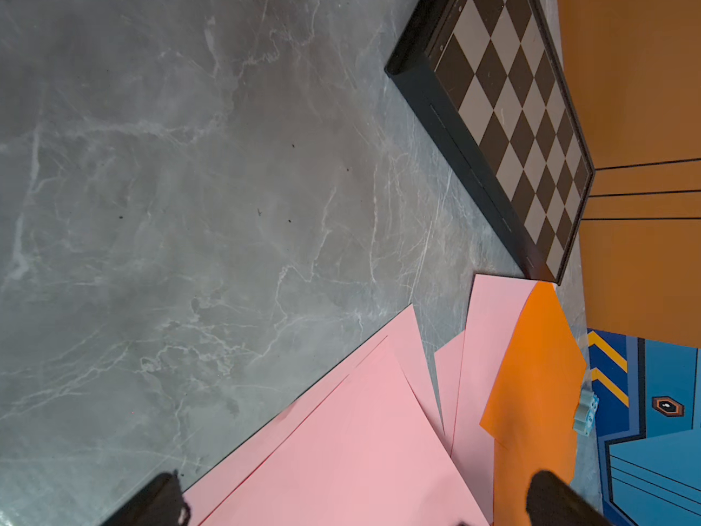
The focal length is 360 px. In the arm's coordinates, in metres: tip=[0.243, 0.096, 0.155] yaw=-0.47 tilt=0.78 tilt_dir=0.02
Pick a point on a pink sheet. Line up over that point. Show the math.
Pink sheet: pixel (223, 479)
Spot straight below the gripper: (188, 356)
Gap right in the image ≈ 0.016 m
Gap up in the image ≈ -0.077 m
Image right, in the arm's axes = (cos(yaw), sin(yaw)) = (cos(-0.47), sin(-0.47)) = (0.892, -0.453)
Image up, in the arm's axes = (-sin(yaw), cos(yaw)) = (0.453, 0.892)
Move = gap right × image right + gap up × image up = 0.016 × (0.892, -0.453) + (-0.077) × (0.453, 0.892) = (-0.021, -0.076) m
Goal = tip + move = (0.243, 0.096) + (-0.021, -0.076) = (0.222, 0.020) m
Distance to move = √((-0.021)² + (-0.076)²) = 0.079 m
Already lined up (within 0.02 m)? 0.079 ≥ 0.02, so no
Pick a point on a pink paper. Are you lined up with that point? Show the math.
Pink paper: pixel (500, 295)
Spot straight below the gripper: (188, 356)
Gap right in the image ≈ 0.335 m
Gap up in the image ≈ -0.003 m
Image right, in the arm's axes = (cos(yaw), sin(yaw)) = (cos(-0.47), sin(-0.47)) = (0.892, -0.453)
Image up, in the arm's axes = (-sin(yaw), cos(yaw)) = (0.453, 0.892)
Move = gap right × image right + gap up × image up = 0.335 × (0.892, -0.453) + (-0.003) × (0.453, 0.892) = (0.297, -0.154) m
Goal = tip + move = (0.243, 0.096) + (0.297, -0.154) = (0.540, -0.058) m
Distance to move = √(0.297² + (-0.154)²) = 0.335 m
Lined up (within 0.02 m)? 0.335 ≥ 0.02, so no
